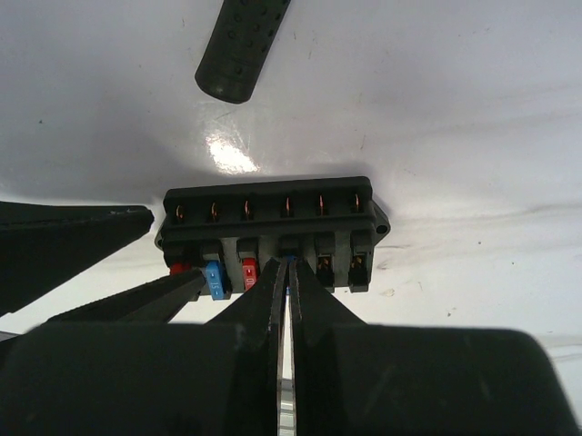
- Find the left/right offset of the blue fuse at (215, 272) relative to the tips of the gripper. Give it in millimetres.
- Probably 28 mm to the left.
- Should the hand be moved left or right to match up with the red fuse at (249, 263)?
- Left, as far as I can tell.
